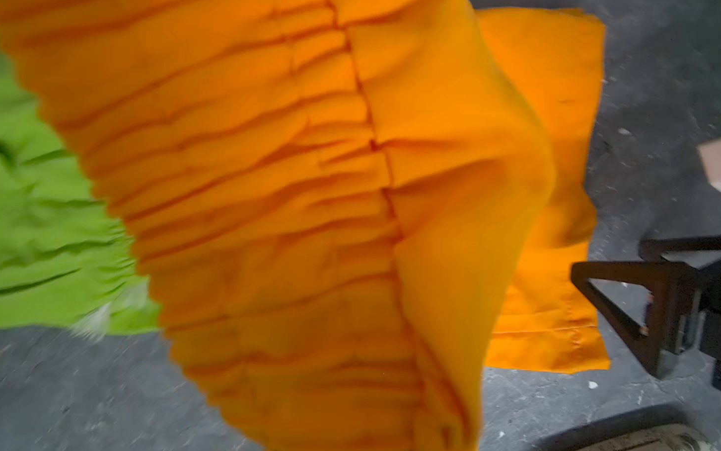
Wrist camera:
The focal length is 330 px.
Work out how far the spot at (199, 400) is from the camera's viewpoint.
36.2 cm.
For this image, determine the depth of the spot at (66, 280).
28.5 cm.
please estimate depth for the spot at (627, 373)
34.8 cm.
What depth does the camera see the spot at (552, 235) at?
30.5 cm.
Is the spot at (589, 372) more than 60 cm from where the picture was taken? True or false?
False.
